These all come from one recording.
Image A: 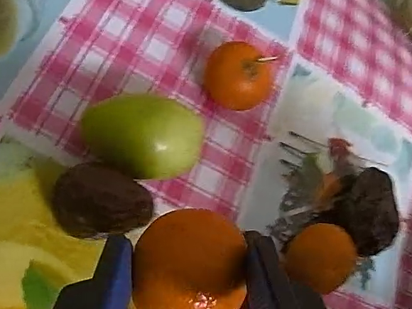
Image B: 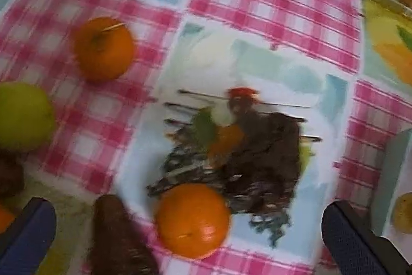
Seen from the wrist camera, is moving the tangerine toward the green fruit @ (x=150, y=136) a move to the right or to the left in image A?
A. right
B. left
B
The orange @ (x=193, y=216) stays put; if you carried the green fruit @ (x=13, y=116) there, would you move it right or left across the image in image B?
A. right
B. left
A
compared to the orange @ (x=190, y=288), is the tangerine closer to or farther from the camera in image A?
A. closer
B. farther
B
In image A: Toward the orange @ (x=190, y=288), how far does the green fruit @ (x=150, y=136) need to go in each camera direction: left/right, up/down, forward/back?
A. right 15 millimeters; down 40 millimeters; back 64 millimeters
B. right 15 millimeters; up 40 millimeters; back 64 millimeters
A
